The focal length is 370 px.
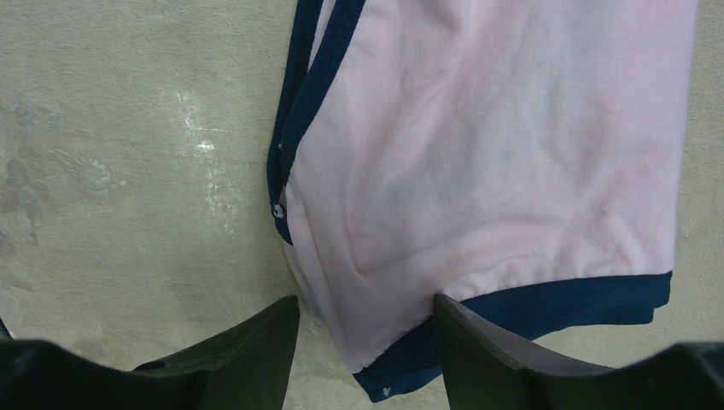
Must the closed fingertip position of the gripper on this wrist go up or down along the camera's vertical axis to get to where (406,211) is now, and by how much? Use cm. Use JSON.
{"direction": "up", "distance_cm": 3.5}

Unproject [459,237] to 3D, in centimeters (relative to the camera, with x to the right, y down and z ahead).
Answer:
(3.5, 1.1, 14.4)

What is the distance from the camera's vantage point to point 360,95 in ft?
0.41

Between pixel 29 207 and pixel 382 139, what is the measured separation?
0.405 ft

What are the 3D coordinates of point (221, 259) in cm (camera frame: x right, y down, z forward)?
(-5.6, 1.9, 14.1)

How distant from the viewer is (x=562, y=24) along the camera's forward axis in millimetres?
119

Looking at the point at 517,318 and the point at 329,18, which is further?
the point at 517,318

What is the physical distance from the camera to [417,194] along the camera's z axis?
135 millimetres

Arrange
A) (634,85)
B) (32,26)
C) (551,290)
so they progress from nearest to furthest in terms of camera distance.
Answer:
(32,26), (634,85), (551,290)

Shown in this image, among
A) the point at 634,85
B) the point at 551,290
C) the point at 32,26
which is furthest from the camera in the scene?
the point at 551,290

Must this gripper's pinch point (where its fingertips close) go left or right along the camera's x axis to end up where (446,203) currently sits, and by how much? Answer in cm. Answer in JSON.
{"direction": "right", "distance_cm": 3.1}

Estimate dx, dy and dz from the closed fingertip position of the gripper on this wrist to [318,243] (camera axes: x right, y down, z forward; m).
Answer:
(-0.017, -0.023, -0.007)

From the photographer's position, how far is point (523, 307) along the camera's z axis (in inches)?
6.17

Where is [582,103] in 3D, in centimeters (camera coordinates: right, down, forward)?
(7.4, -3.7, 12.7)

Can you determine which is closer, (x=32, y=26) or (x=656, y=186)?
(x=32, y=26)

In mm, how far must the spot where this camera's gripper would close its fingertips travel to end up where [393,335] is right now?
23

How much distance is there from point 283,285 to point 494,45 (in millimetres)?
117

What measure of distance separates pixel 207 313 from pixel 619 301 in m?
0.17

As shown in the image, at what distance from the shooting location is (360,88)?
0.12 m

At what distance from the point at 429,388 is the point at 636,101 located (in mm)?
150

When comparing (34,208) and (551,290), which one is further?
(551,290)

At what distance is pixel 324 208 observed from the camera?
13.4cm

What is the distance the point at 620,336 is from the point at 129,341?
227 millimetres

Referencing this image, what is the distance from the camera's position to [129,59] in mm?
113

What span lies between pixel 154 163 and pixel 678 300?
0.785 ft

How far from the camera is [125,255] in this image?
0.14m

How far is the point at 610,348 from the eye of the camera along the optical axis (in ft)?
0.61
